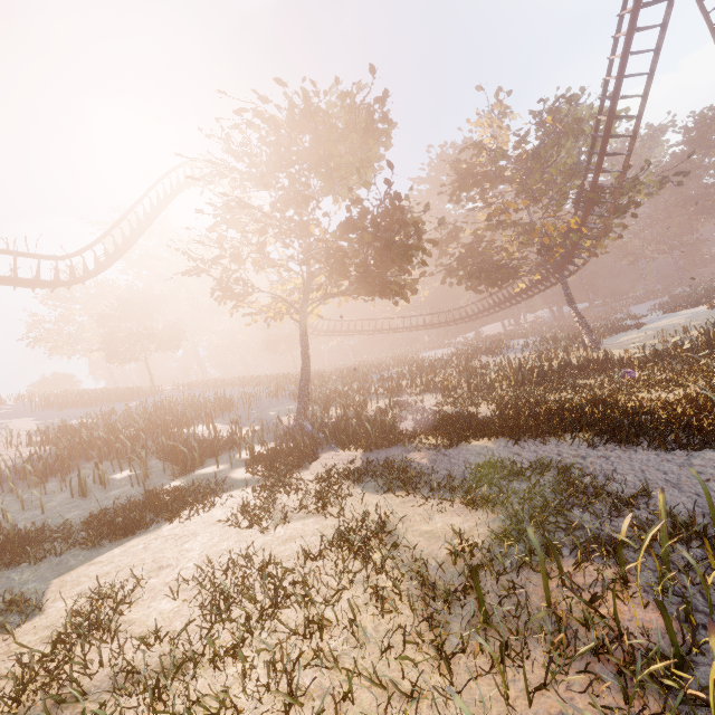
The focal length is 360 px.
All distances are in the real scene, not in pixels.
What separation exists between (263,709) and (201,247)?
5754 centimetres

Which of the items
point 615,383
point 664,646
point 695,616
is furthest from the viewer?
point 615,383

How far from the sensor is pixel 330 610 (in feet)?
16.5

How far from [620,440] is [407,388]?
52.6 feet

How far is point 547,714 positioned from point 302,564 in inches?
149

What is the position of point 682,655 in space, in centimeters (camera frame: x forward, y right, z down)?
(341, 309, 284)

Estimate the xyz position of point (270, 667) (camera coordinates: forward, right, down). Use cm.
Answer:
(426, -103, 370)

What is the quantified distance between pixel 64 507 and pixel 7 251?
1499 cm

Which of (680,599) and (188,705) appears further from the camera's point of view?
(680,599)

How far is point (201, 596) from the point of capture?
5430 millimetres

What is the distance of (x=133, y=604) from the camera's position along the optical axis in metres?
5.93

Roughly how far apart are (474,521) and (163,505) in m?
7.64

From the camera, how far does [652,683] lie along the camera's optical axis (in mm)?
3102

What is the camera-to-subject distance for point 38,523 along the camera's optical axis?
9.82 metres

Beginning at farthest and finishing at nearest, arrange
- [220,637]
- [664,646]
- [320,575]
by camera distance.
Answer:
[320,575]
[220,637]
[664,646]

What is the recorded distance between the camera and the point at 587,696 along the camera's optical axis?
3271 mm

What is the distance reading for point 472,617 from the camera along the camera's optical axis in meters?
4.29

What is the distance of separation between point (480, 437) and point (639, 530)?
6.24 metres

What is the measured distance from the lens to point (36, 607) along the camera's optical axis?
20.1ft

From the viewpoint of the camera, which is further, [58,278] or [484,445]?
[58,278]

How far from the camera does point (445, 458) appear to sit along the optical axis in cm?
1028

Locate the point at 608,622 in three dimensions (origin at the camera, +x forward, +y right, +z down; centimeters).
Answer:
(386, 270, 286)

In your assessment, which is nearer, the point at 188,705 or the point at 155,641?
the point at 188,705
